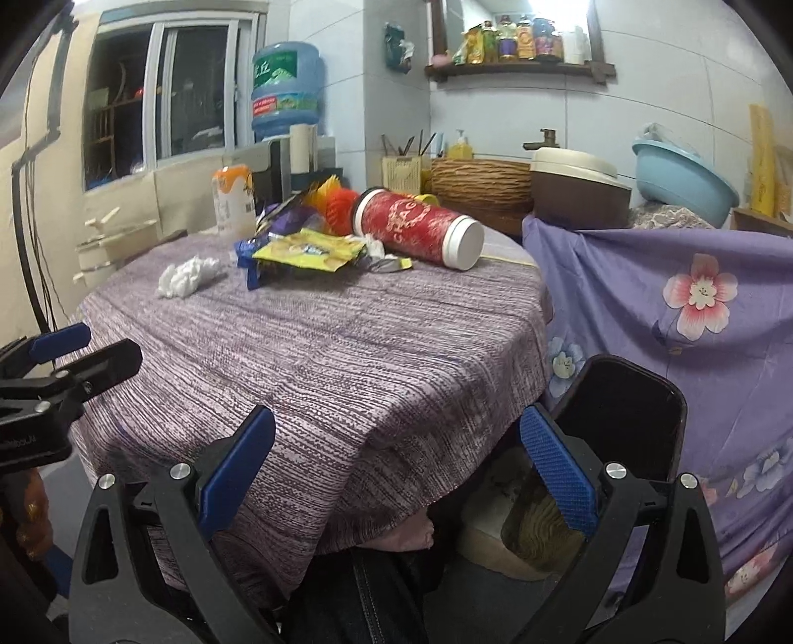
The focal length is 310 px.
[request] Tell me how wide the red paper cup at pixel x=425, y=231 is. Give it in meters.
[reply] Around 0.068 m
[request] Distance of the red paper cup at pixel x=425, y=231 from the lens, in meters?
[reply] Around 0.344 m
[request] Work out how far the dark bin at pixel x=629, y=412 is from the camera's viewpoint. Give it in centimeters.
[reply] Around 43.1 cm
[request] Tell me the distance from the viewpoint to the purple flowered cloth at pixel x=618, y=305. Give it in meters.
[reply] Around 0.501 m
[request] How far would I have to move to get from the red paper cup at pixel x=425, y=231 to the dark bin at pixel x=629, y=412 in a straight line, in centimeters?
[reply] Around 49.4 cm
